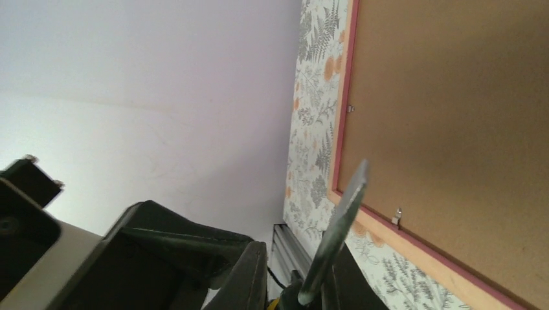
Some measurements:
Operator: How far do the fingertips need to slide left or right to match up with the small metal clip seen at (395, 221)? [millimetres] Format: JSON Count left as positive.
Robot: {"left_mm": -103}
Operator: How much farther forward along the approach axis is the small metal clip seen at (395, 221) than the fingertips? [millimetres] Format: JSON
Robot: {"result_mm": 133}
